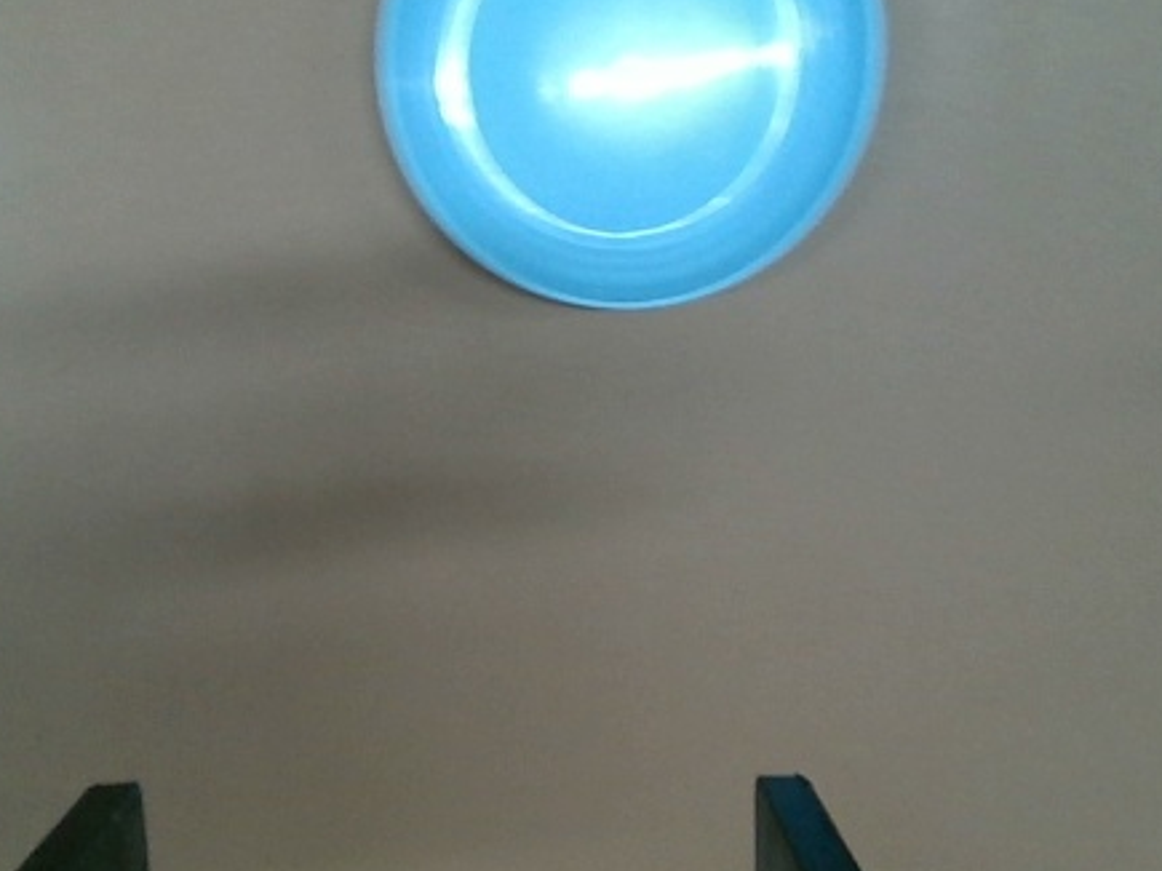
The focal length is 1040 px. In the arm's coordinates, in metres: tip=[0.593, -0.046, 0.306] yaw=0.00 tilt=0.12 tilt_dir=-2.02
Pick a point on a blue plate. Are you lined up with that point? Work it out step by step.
Blue plate: at (629, 46)
Spot straight below the gripper: (527, 392)
Offset right in the image ~ 0.043 m
Offset up in the image ~ 0.146 m
Image right, in the arm's axes = (cos(yaw), sin(yaw)) = (cos(0.00), sin(0.00)) = (1.000, 0.000)
Image up, in the arm's axes = (-sin(yaw), cos(yaw)) = (0.000, 1.000)
Move = offset right * image right + offset up * image up = 0.043 * (1.000, 0.000) + 0.146 * (0.000, 1.000) = (0.043, 0.146) m
Target = tip + move = (0.593, -0.046) + (0.043, 0.146) = (0.636, 0.100) m
Length of the move = sqrt(0.043**2 + 0.146**2) = 0.152 m
Lined up (within 0.02 m)? 0.152 >= 0.02, so no
